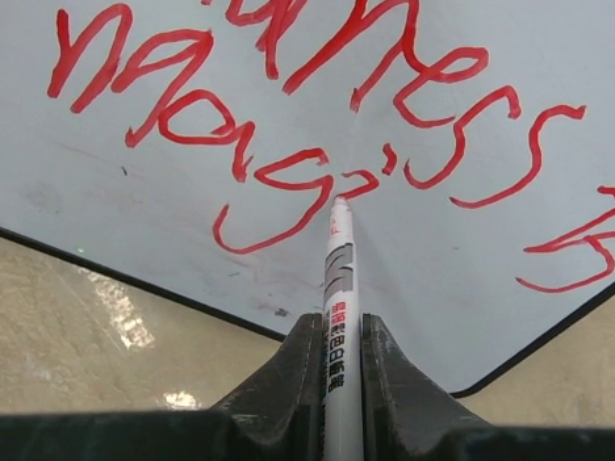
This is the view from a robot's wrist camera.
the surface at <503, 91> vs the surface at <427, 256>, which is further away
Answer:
surface at <427, 256>
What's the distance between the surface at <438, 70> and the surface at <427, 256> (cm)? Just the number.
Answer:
7.8
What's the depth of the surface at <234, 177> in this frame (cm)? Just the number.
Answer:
19.5
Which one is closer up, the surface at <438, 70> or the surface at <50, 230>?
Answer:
surface at <438, 70>
